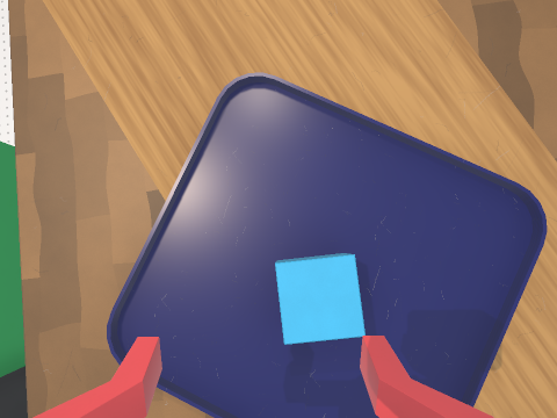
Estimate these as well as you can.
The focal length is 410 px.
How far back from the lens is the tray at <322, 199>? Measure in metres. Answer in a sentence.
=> From the lens, the tray at <322, 199> is about 0.299 metres away.
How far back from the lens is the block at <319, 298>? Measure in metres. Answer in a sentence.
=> From the lens, the block at <319, 298> is about 0.245 metres away.
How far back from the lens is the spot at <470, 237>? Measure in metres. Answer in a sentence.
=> From the lens, the spot at <470, 237> is about 0.295 metres away.
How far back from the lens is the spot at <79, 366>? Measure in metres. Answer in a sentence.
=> From the lens, the spot at <79, 366> is about 0.295 metres away.
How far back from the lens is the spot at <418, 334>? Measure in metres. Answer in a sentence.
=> From the lens, the spot at <418, 334> is about 0.290 metres away.
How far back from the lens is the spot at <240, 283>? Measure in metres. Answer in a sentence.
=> From the lens, the spot at <240, 283> is about 0.295 metres away.
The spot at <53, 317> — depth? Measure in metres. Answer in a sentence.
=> From the viewpoint of this photo, the spot at <53, 317> is 0.298 metres away.
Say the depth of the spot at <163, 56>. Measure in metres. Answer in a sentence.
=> The spot at <163, 56> sits 0.315 metres from the camera.
